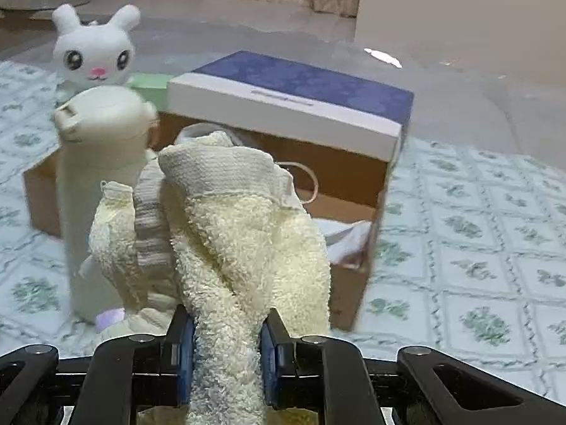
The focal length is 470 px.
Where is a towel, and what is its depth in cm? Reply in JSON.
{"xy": [228, 242], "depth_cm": 14.0}
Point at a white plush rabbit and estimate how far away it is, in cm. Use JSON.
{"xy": [95, 54], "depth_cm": 62.0}
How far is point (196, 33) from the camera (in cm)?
121.4
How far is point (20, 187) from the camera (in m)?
0.53
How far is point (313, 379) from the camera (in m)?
0.10
